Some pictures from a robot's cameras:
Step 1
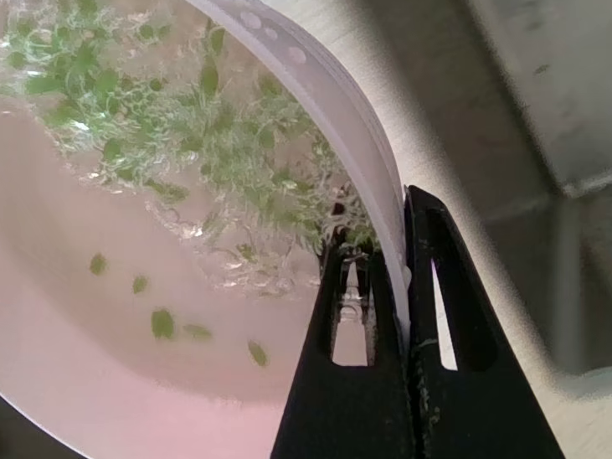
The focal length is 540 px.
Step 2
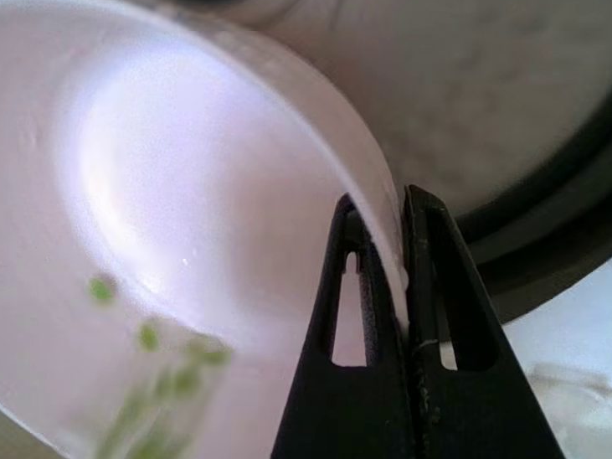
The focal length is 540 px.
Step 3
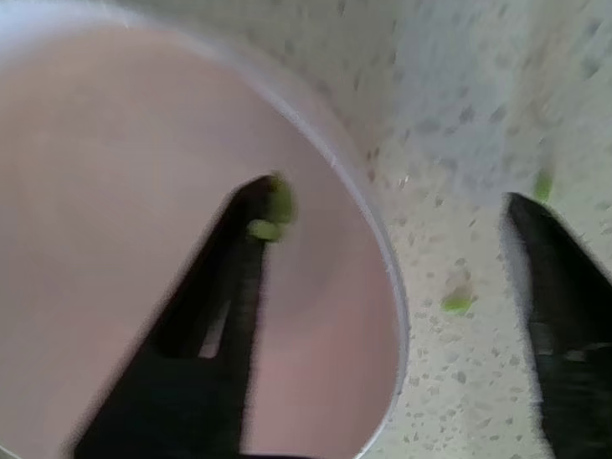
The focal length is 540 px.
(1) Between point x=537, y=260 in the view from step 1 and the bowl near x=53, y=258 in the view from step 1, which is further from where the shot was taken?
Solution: Point x=537, y=260 in the view from step 1 lies farther out.
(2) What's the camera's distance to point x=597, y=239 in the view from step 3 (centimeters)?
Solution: That's 13.3 centimetres.
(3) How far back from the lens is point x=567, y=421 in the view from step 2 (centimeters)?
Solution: 45.1 centimetres from the camera.
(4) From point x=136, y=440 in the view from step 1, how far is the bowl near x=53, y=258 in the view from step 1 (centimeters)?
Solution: They're about 7.2 centimetres apart.
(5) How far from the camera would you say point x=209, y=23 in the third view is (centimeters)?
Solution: Somewhere near 13.5 centimetres.
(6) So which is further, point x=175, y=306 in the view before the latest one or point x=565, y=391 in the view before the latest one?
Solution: Point x=565, y=391 in the view before the latest one, it's more distant.
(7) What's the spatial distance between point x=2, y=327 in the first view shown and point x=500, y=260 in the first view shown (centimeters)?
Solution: Roughly 24.1 centimetres in a straight line.
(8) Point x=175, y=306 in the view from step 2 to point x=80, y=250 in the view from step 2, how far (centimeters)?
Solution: Just about 4.1 centimetres.
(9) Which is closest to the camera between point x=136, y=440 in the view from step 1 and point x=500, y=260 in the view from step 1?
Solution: Point x=136, y=440 in the view from step 1 is nearer the lens.
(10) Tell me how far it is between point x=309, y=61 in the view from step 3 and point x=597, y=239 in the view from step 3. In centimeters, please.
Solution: Looks like 8.6 centimetres.
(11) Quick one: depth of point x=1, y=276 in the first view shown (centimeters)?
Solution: The depth is 19.2 centimetres.
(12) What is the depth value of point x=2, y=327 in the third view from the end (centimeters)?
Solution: About 18.8 centimetres.
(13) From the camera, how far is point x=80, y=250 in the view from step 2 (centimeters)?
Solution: That's 21.0 centimetres.
